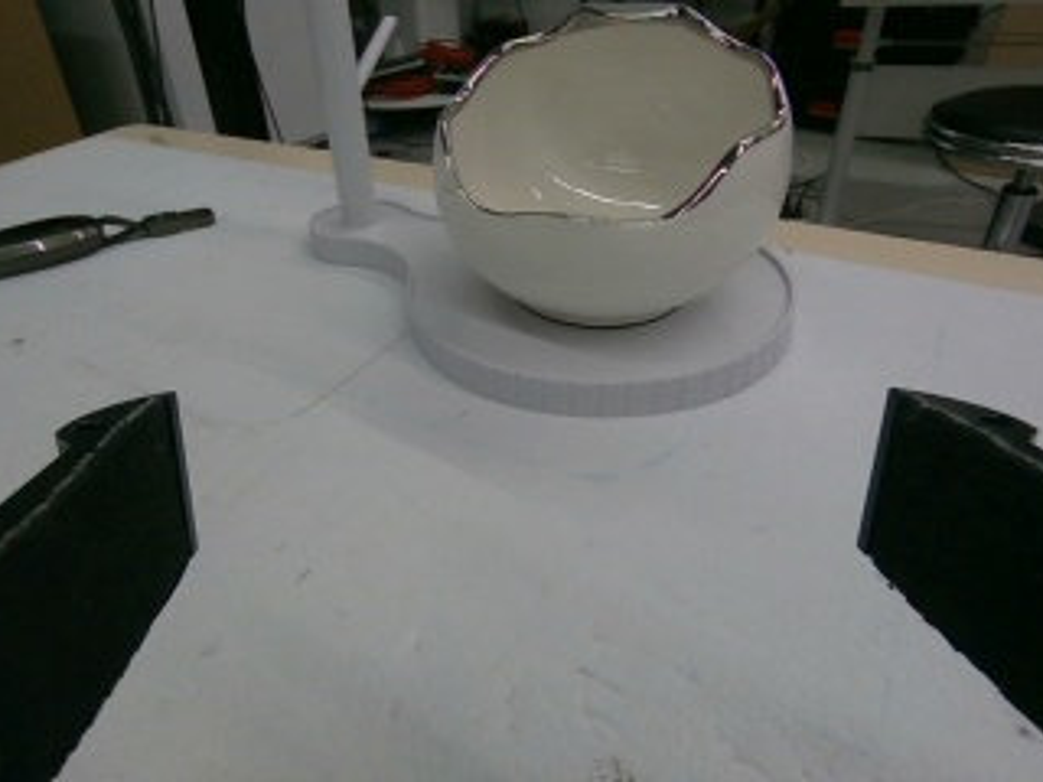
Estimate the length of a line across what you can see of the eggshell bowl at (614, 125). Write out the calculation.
Real span ≈ 11.8 cm
Opposite edges: (438, 173), (790, 161)
Apparent span = √((790 − 438)² + (173 − 161)²) = 352 px
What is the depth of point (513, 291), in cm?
26.8
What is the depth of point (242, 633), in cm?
18.9
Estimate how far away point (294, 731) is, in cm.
16.6
